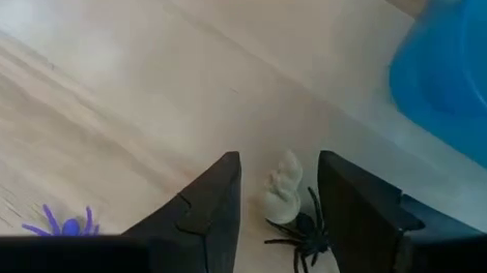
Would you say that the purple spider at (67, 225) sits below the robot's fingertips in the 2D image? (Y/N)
Y
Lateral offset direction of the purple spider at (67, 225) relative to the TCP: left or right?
left
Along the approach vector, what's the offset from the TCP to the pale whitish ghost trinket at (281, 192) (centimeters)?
about 1.1 centimeters
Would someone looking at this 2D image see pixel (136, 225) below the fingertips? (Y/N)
Y
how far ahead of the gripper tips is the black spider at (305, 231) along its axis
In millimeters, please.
about 6 millimeters
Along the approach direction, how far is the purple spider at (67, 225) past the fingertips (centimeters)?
about 1.1 centimeters
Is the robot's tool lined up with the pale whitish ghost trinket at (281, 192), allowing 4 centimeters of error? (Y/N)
Y
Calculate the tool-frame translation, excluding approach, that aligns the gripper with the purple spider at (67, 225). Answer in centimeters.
left by 8.3 centimeters and down by 3.5 centimeters
